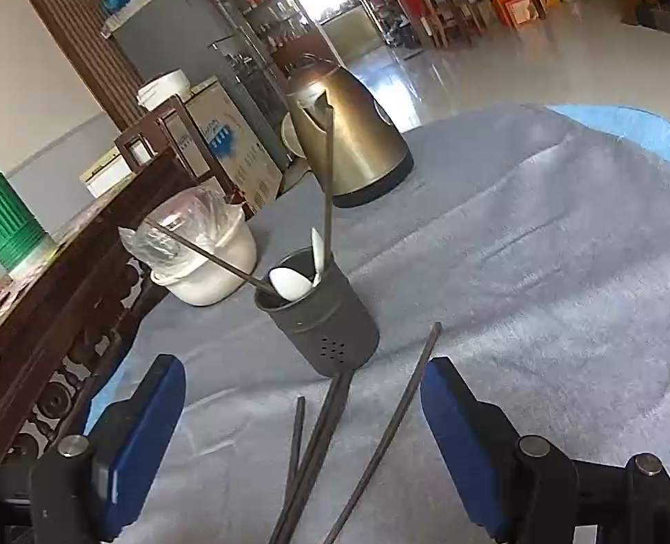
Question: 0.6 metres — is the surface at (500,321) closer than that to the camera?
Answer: Yes.

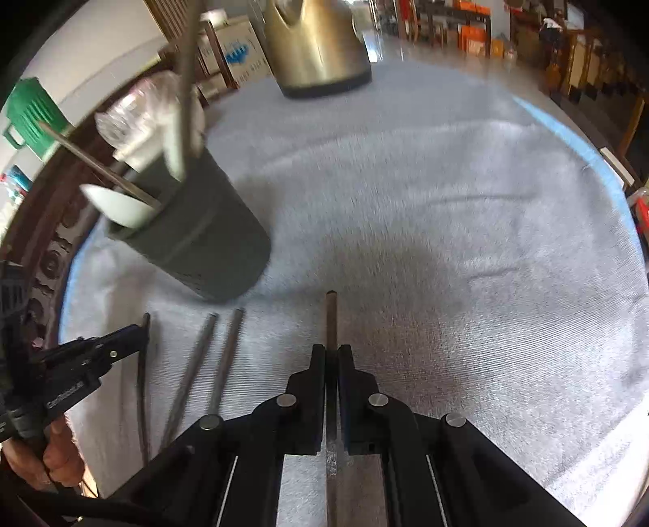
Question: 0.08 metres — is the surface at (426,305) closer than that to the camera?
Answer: No.

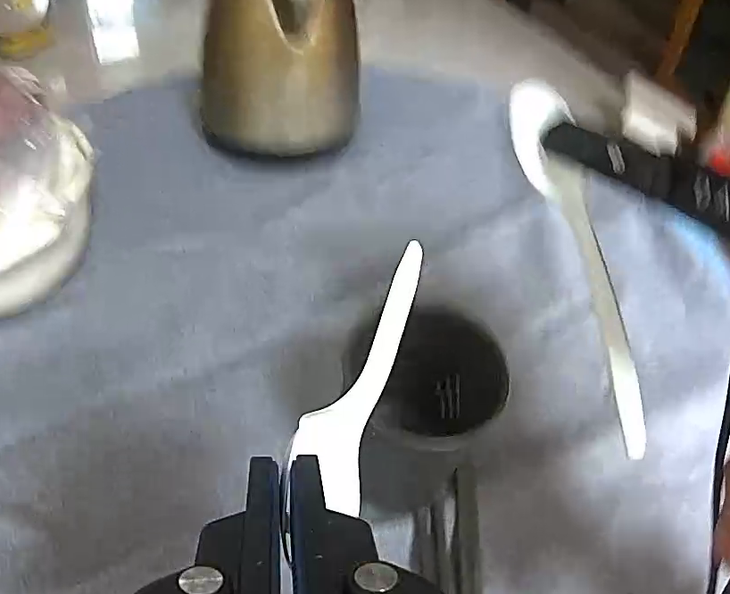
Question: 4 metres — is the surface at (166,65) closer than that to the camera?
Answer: Yes.

